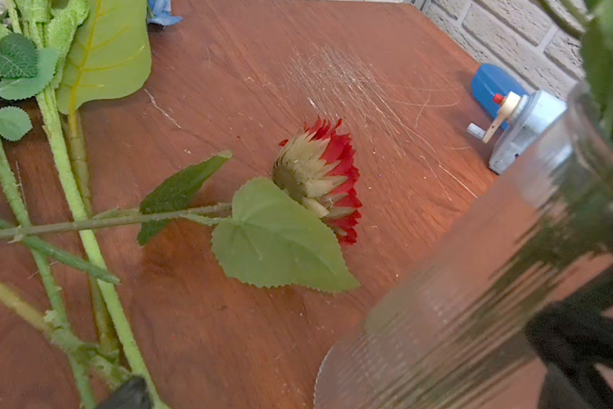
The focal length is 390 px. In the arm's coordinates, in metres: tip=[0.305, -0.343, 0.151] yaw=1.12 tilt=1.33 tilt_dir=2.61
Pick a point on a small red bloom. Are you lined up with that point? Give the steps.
Small red bloom: at (316, 173)
Going straight down, the gripper lands: below the picture
Offset right in the picture ≈ 0.003 m
Offset up in the picture ≈ 0.149 m
Picture right, in the arm's axes = (cos(yaw), sin(yaw)) = (cos(1.12), sin(1.12)) = (0.436, 0.900)
Picture up, in the arm's axes = (-sin(yaw), cos(yaw)) = (-0.900, 0.436)
Move = offset right × picture right + offset up × picture up = 0.003 × (0.436, 0.900) + 0.149 × (-0.900, 0.436) = (-0.133, 0.068) m
New position = tip + move = (0.305, -0.343) + (-0.133, 0.068) = (0.172, -0.275) m
Distance to move = √((-0.133)² + 0.068²) = 0.149 m
Lined up (within 0.02 m)? 0.149 ≥ 0.02, so no
